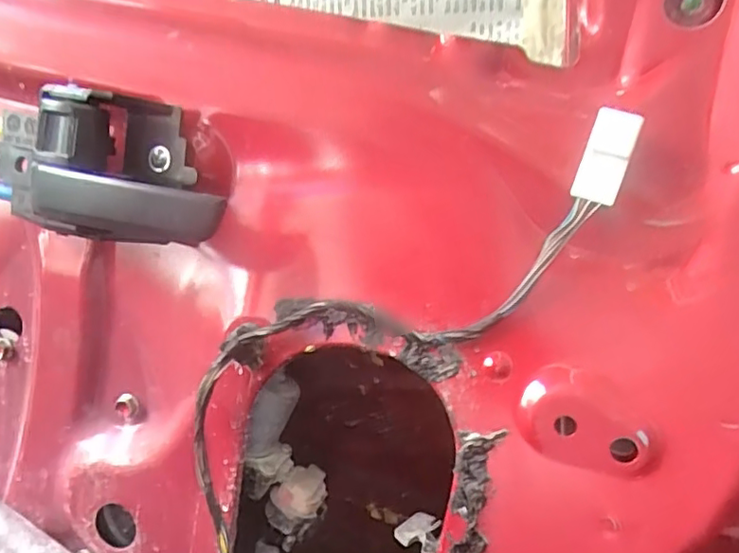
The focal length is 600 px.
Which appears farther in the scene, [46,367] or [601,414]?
[46,367]

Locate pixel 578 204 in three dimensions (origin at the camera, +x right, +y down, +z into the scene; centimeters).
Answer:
(8.3, -2.9, 23.7)

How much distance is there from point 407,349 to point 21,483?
9.53 inches

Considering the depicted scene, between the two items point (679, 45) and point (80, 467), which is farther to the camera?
point (80, 467)

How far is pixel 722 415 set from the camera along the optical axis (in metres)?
0.22

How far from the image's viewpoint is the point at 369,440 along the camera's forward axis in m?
0.38

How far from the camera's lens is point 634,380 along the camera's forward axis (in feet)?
0.76

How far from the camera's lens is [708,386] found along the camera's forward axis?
0.23m

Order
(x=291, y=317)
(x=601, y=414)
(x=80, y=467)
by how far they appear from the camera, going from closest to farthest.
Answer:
1. (x=601, y=414)
2. (x=291, y=317)
3. (x=80, y=467)

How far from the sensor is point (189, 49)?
0.29m

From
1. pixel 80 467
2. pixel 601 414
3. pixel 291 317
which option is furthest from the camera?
pixel 80 467

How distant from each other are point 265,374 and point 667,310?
0.564 ft

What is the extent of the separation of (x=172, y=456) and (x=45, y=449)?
8.8 cm

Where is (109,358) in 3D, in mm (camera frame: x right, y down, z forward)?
(-139, 44, 320)

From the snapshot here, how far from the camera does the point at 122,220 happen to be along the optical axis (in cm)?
25.5

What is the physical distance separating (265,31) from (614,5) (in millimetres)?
157

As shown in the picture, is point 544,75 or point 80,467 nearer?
point 544,75

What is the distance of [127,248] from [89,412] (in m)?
0.09

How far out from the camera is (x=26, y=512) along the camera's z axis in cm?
33.9

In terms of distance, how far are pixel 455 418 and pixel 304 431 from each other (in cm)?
17.4

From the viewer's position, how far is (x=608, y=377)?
0.764ft

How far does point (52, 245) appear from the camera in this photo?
32.1 centimetres

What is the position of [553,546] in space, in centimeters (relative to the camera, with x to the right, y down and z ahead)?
(7.2, 10.6, 23.5)
